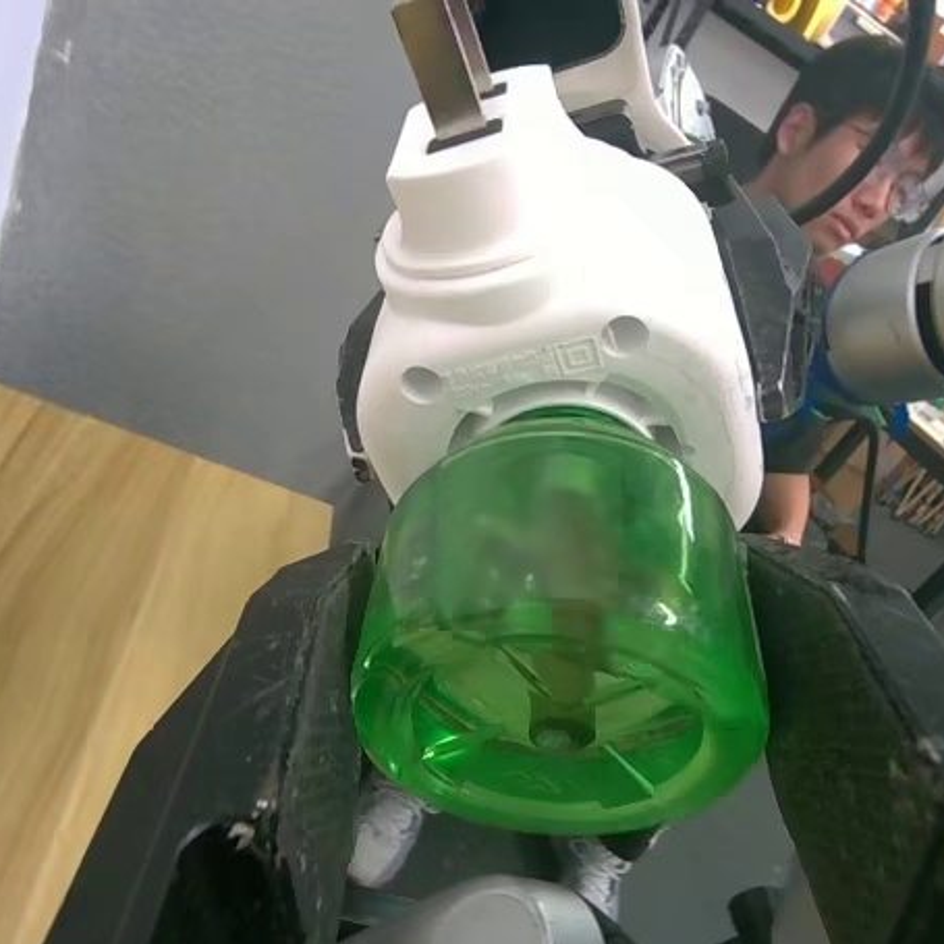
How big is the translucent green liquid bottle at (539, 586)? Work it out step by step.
True span ≈ 4.7 cm
Edge pixels: (511, 424), (584, 835)
Apparent span = √((584 − 511)² + (835 − 424)²) = 417 px
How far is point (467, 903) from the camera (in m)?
0.356
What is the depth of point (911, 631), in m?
0.071
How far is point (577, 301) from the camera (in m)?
0.095
